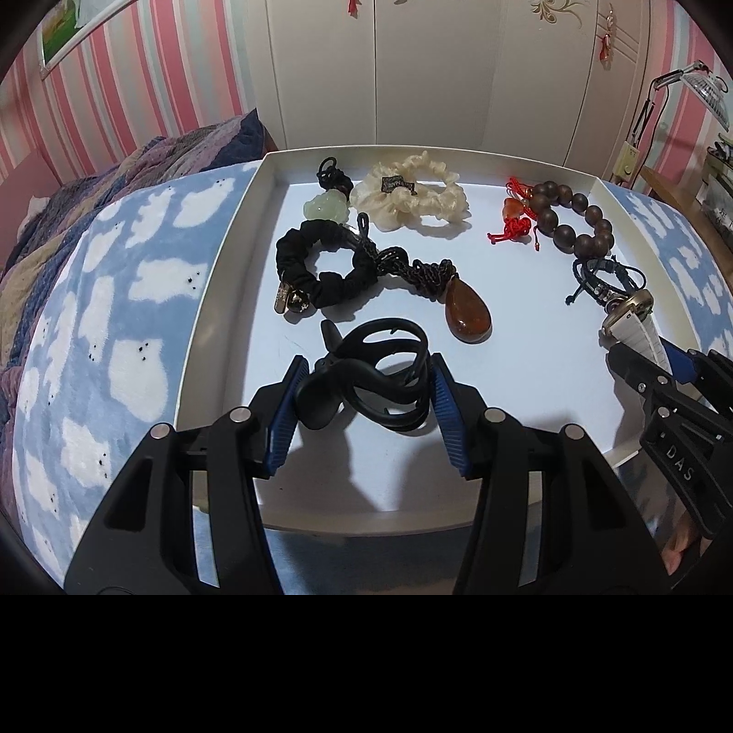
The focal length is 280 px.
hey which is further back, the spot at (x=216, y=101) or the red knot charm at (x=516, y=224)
The spot at (x=216, y=101).
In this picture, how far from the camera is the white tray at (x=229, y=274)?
Roughly 0.145 metres.
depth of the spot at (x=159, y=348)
Roughly 0.137 metres.
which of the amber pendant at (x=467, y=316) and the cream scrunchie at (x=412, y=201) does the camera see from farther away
The cream scrunchie.
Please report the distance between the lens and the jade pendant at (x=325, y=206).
Roughly 0.195 metres.
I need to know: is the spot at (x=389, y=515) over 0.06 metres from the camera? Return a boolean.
True
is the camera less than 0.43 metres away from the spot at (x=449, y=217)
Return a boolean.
True
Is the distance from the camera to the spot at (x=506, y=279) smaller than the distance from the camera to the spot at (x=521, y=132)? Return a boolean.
True
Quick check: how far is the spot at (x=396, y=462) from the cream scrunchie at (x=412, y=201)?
Roughly 0.147 metres.
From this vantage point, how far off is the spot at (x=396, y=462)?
Roughly 0.109 metres.
